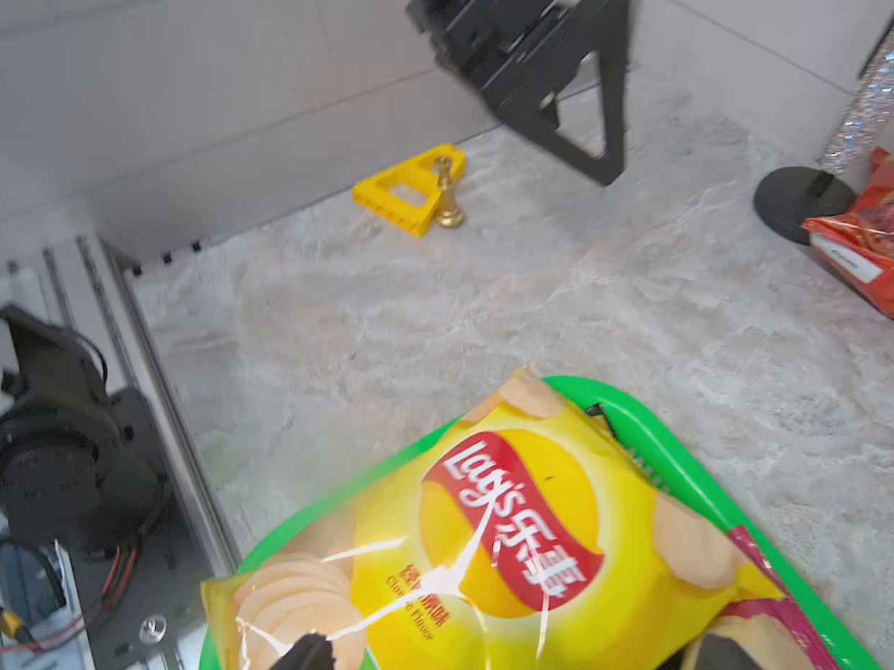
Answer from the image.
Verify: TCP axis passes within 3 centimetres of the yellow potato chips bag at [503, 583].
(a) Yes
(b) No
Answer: b
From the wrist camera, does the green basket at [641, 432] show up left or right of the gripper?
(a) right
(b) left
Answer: a
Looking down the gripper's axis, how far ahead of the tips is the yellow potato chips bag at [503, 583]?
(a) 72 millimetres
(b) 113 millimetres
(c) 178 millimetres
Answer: a
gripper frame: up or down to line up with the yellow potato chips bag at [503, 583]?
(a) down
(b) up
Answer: a
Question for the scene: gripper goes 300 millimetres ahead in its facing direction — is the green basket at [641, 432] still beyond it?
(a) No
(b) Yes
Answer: a
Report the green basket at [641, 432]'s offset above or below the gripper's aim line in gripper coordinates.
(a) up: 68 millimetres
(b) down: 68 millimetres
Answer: b
